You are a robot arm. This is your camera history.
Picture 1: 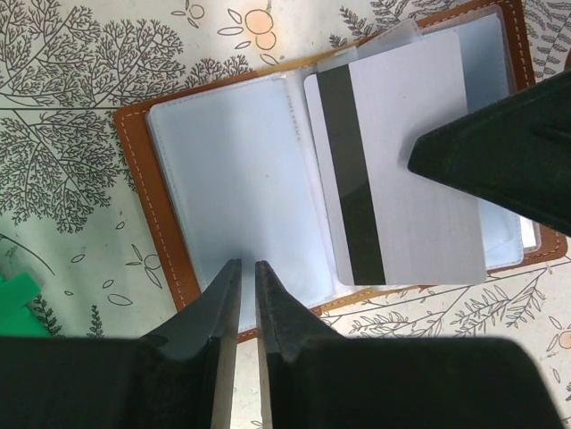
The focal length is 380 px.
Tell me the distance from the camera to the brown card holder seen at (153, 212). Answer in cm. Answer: Approximately 14.9 cm.
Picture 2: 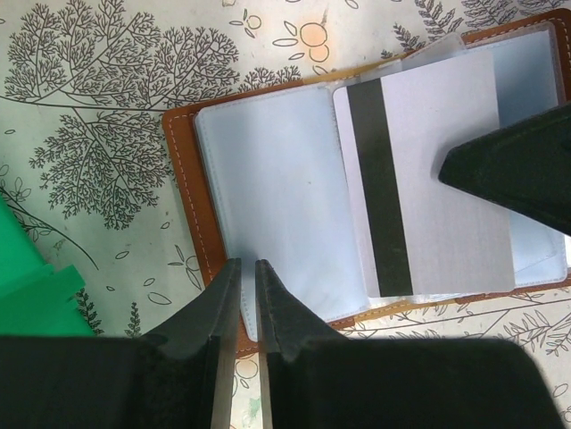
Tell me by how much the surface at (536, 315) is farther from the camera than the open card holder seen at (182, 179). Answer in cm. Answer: Approximately 3.2 cm.
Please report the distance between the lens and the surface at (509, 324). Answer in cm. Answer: Approximately 18.0 cm.
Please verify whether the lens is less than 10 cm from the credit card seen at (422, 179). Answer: Nope.
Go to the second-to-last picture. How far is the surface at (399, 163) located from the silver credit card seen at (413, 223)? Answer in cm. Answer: Approximately 2.3 cm.
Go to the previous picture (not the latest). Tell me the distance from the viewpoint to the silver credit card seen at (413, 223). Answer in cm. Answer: Approximately 14.5 cm.
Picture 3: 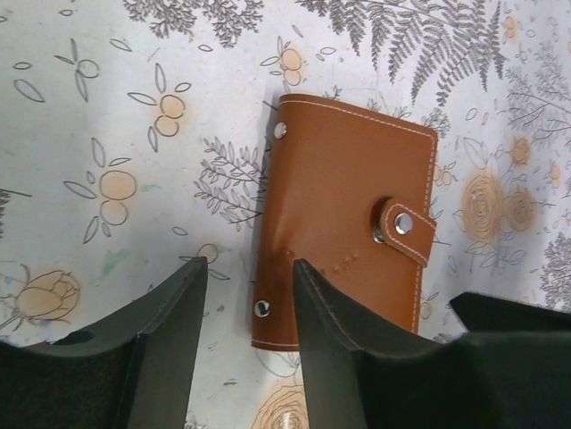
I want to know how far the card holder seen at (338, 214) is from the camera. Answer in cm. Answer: Approximately 16.1 cm.
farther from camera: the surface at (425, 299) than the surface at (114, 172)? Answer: Yep.
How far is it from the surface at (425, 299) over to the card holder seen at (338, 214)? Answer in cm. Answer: Approximately 9.3 cm.
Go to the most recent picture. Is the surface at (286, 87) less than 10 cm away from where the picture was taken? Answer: Nope.
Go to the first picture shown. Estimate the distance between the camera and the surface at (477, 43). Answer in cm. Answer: Approximately 14.8 cm.
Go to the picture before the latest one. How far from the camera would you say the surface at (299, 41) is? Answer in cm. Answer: Approximately 15.6 cm.
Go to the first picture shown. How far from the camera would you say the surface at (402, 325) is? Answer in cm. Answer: Approximately 17.7 cm.
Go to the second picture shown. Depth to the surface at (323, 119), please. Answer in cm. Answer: Approximately 14.8 cm.
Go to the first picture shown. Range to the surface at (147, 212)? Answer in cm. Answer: Approximately 14.9 cm.
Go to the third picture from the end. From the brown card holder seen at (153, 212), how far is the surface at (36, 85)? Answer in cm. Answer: Approximately 6.4 cm.
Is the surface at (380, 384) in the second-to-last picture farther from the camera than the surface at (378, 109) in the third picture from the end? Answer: Nope.
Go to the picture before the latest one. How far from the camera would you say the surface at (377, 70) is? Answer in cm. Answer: Approximately 15.2 cm.
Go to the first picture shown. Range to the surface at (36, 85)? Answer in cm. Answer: Approximately 13.7 cm.
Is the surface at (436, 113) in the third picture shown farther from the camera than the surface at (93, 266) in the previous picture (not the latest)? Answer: Yep.
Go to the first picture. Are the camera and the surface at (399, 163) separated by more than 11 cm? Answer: Yep.
